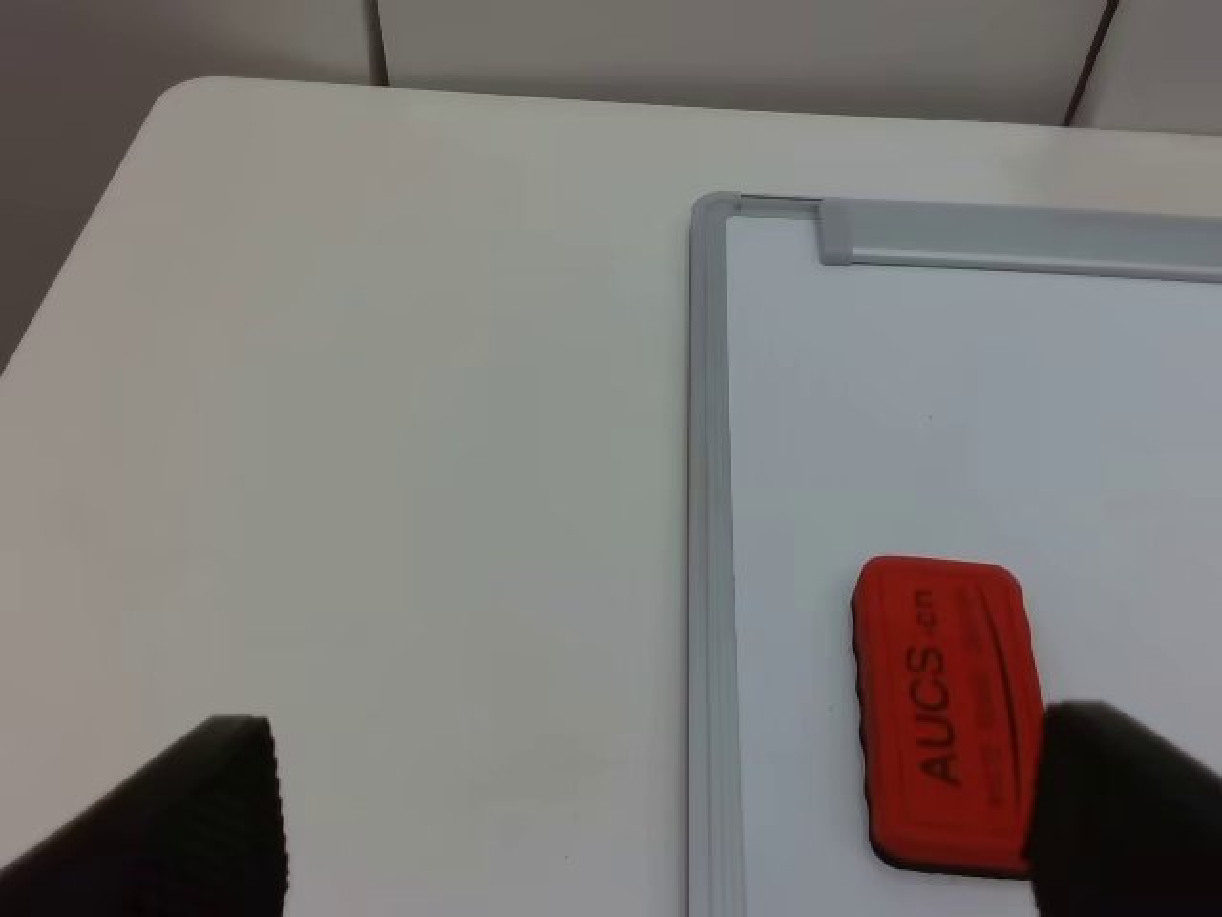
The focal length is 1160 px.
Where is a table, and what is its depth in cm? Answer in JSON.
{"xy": [382, 423], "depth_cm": 48.8}
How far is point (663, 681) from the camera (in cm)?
41.3
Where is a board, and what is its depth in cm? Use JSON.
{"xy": [898, 423], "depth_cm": 49.6}
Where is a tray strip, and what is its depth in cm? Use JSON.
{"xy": [1012, 235], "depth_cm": 57.3}
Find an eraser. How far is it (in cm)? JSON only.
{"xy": [946, 711], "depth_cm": 38.5}
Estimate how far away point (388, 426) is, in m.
0.487
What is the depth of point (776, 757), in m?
0.395
